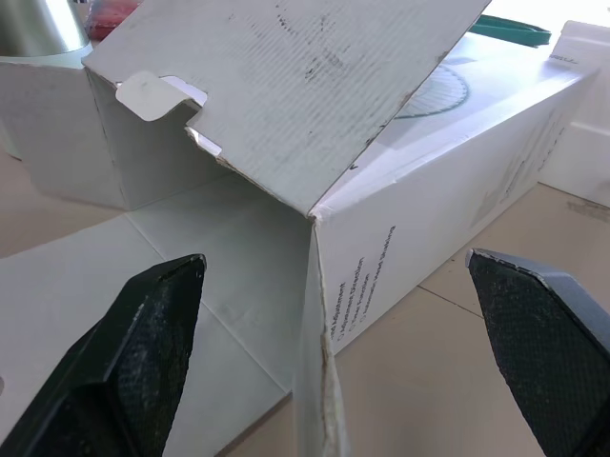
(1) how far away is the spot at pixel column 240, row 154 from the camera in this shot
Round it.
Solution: 11 cm
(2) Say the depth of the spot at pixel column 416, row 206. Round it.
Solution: 13 cm
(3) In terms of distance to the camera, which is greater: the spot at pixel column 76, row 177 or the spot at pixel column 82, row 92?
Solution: The spot at pixel column 76, row 177
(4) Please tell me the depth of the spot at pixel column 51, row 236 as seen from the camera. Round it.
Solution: 21 cm
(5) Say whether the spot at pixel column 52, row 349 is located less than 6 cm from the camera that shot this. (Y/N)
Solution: N
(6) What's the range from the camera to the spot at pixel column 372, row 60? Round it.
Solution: 11 cm
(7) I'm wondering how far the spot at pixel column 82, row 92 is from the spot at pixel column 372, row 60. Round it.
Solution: 15 cm
